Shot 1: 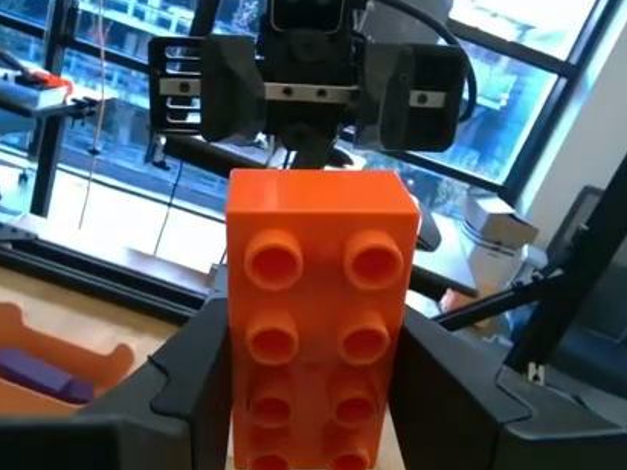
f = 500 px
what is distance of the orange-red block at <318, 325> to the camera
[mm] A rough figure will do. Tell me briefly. I'd say 90 mm.
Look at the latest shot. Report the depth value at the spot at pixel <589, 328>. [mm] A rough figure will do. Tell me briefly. Approximately 2316 mm.
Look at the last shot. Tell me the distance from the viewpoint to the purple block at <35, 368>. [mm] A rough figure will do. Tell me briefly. I'd say 435 mm.
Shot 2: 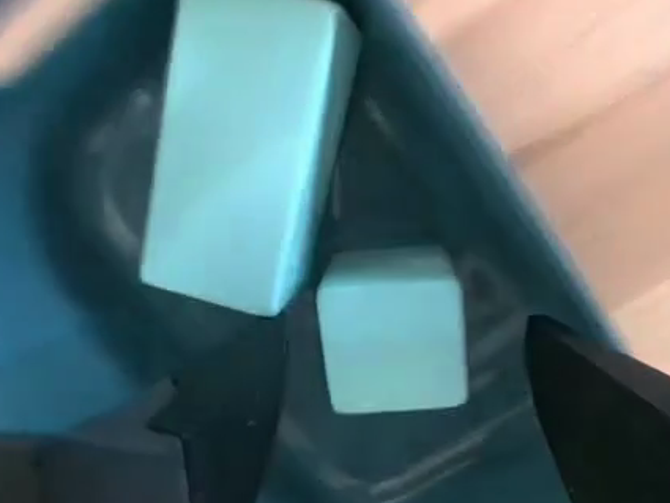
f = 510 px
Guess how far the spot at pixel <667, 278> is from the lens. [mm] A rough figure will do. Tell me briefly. Looks like 129 mm.
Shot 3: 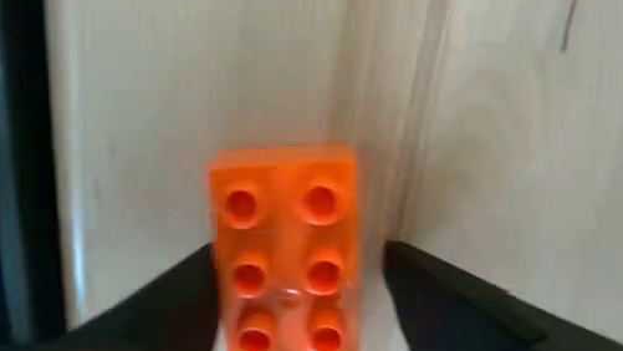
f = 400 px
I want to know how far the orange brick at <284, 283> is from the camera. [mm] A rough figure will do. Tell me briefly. 83 mm.
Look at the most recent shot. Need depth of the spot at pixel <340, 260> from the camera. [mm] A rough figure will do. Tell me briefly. It's roughly 81 mm from the lens.
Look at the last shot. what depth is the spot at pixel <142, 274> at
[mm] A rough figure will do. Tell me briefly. That's 103 mm.
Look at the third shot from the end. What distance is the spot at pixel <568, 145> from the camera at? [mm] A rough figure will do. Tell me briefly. I'd estimate 3144 mm.
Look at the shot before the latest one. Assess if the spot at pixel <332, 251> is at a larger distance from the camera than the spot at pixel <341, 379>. yes
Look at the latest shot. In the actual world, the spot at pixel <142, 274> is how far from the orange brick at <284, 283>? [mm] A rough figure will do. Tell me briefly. About 45 mm apart.
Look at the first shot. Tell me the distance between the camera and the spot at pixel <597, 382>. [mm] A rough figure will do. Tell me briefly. Somewhere near 2018 mm.
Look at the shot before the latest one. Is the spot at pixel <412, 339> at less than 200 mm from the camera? yes
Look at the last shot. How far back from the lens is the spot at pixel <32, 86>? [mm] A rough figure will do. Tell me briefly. Maybe 91 mm.
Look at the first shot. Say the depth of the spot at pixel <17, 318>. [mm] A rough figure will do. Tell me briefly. 464 mm or so.
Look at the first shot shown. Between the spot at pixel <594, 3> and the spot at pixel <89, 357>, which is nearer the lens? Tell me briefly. The closer one is the spot at pixel <89, 357>.
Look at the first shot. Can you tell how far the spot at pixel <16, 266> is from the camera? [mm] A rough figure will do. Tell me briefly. It's roughly 613 mm from the lens.
